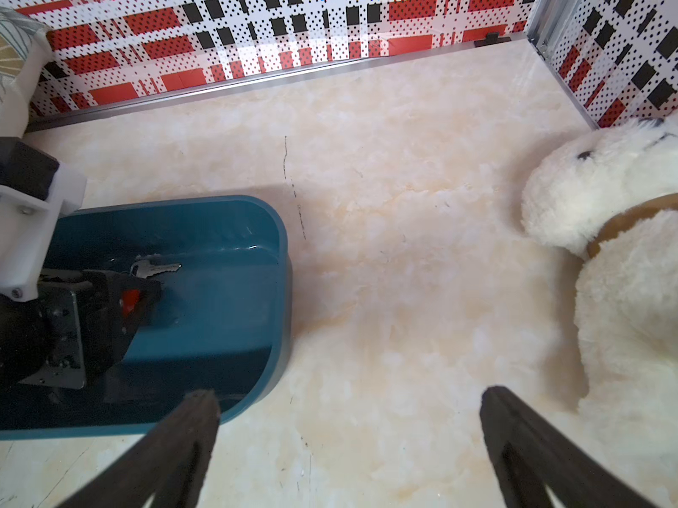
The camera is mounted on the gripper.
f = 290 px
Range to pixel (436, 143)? 339 millimeters
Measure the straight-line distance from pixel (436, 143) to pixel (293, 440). 323 millimeters
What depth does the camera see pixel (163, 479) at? 78 millimeters
